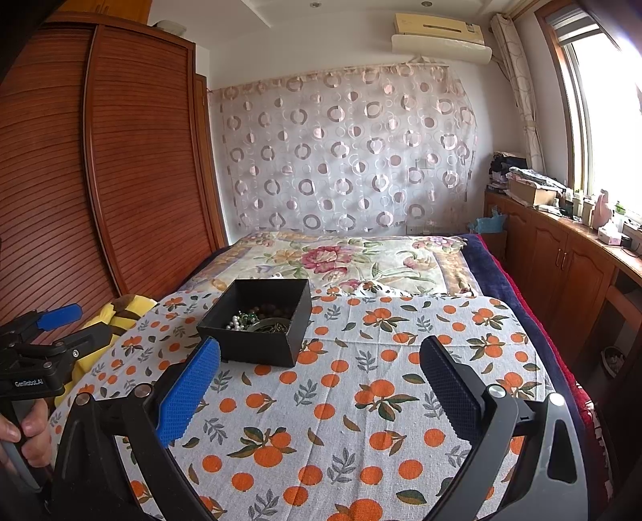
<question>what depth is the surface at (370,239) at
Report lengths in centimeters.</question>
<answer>140.0 centimeters</answer>
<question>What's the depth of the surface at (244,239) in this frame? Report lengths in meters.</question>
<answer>1.530 meters</answer>
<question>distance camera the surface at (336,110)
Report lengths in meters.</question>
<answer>1.756 meters</answer>
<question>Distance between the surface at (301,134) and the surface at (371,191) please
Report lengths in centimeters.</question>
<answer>78.6 centimeters</answer>
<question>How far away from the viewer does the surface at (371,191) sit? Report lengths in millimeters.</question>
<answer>2021 millimeters</answer>
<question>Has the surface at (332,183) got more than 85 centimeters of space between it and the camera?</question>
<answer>Yes</answer>
